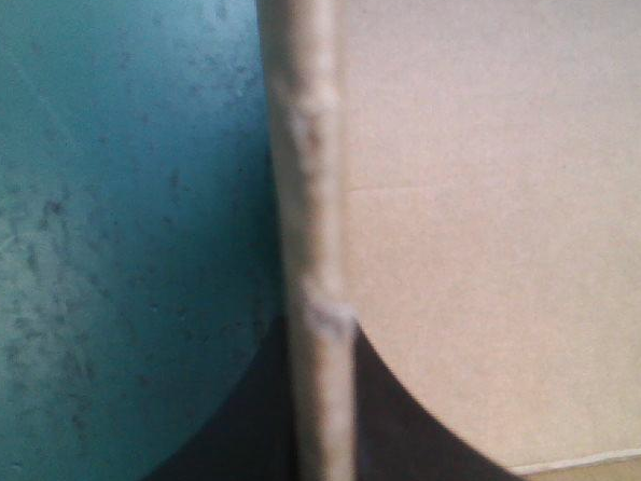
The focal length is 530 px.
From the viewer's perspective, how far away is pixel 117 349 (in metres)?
0.195

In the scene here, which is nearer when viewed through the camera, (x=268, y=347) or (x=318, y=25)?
(x=268, y=347)

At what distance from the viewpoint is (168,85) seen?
0.590 ft

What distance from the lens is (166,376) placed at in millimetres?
199

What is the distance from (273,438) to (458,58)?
160 millimetres

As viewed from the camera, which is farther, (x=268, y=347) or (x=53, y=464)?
(x=53, y=464)

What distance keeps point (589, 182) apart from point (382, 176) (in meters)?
0.080

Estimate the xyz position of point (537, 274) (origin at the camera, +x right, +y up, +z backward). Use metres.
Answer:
(0.084, -0.013, -0.211)

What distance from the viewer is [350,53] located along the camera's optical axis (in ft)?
0.616

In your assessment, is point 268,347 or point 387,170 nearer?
point 268,347

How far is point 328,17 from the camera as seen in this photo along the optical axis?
183mm

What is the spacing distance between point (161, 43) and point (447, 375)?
0.529ft

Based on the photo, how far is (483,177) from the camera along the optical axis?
0.661 feet

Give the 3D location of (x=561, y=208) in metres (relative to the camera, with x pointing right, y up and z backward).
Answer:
(0.093, 0.012, -0.208)

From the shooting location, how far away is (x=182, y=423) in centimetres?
20.4

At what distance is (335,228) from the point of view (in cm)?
19.8

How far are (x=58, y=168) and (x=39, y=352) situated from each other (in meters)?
0.066

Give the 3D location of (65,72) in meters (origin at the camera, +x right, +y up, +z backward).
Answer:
(-0.085, 0.056, -0.175)

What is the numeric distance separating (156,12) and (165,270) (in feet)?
0.290

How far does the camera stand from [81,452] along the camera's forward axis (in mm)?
201

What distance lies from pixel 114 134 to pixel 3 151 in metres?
0.036
